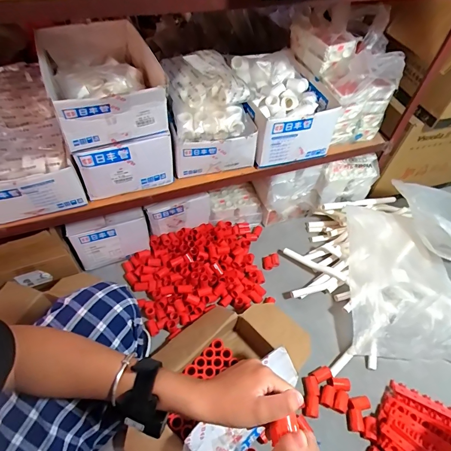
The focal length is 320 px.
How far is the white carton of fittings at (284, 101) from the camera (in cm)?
86.9
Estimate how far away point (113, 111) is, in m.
0.625
